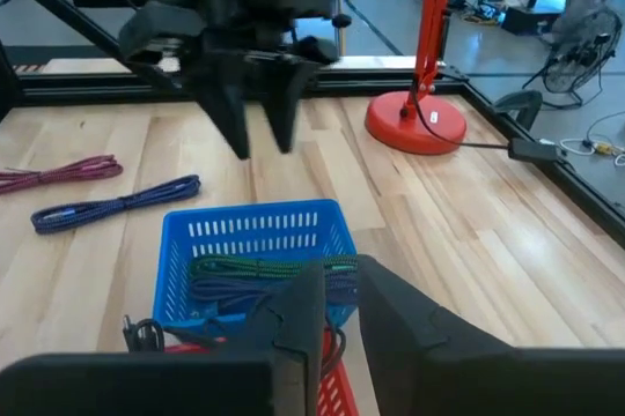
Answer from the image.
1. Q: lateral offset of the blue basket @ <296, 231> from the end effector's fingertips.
Left by 0.9 inches.
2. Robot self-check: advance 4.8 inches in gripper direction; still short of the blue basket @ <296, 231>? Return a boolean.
True
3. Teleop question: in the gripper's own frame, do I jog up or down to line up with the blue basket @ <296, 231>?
Down.
